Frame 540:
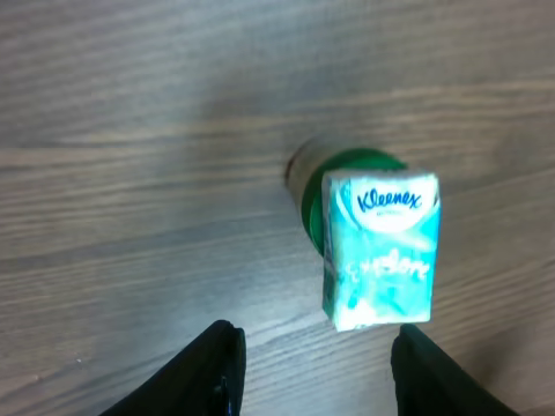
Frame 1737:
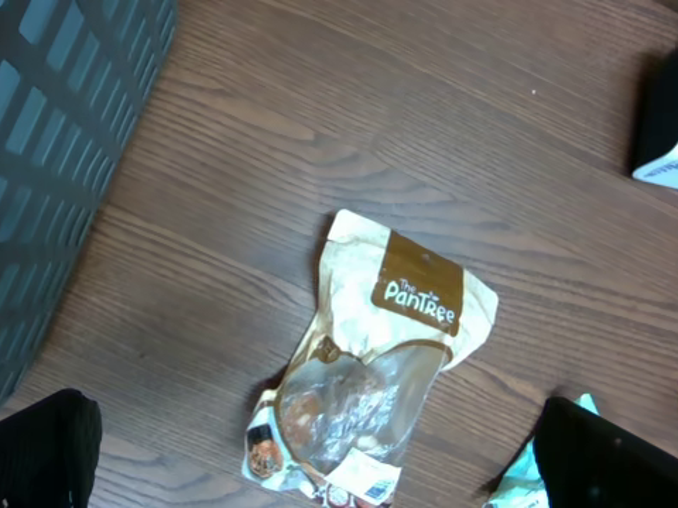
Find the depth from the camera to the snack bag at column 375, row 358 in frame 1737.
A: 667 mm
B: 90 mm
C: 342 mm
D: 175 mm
C
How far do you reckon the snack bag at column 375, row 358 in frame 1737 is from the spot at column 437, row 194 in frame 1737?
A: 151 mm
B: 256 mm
A
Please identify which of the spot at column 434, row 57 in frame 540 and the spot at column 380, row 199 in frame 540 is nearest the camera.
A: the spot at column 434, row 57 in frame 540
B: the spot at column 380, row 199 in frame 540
B
